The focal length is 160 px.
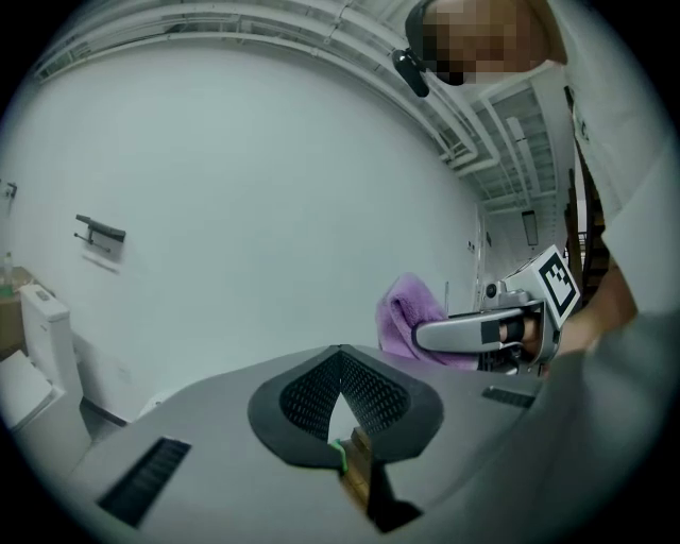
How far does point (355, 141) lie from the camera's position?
806 mm

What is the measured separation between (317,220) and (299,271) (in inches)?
9.51

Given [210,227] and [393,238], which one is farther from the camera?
[393,238]

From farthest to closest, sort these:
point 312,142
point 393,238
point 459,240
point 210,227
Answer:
point 459,240 → point 393,238 → point 312,142 → point 210,227

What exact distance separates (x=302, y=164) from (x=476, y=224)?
2.010 m

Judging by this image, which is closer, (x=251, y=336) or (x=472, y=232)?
(x=251, y=336)

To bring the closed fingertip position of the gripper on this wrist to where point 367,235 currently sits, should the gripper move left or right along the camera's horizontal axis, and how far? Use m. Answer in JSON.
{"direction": "right", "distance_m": 0.131}

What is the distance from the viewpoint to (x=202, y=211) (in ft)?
1.575

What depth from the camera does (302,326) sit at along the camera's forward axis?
64.2cm

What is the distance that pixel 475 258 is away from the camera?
146.3 centimetres

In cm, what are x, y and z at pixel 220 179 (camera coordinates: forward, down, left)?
(50.7, -37.1, 48.3)

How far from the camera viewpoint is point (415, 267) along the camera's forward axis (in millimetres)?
970

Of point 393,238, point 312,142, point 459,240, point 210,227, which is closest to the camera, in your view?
point 210,227

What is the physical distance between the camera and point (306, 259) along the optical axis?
0.665 m

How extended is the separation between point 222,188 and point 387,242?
0.830 meters

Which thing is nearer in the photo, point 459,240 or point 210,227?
point 210,227

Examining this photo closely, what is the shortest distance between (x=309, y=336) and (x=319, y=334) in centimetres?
4.4

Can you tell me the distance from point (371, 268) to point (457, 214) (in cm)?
121.9

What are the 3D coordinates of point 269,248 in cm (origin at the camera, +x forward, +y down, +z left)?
(60.0, -8.9, 27.9)

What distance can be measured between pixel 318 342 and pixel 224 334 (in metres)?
0.384

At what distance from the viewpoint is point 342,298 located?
73.0 cm

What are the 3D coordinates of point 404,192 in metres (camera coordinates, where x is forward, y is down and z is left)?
(0.959, -0.516, -0.424)

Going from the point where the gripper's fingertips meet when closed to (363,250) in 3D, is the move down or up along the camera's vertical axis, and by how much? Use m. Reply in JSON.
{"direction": "up", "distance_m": 0.157}

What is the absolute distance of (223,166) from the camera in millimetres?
508

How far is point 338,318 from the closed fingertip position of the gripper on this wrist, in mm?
629

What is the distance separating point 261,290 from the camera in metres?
0.580

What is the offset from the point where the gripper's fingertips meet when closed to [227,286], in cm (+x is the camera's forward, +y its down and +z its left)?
(41.6, 0.5, 42.6)
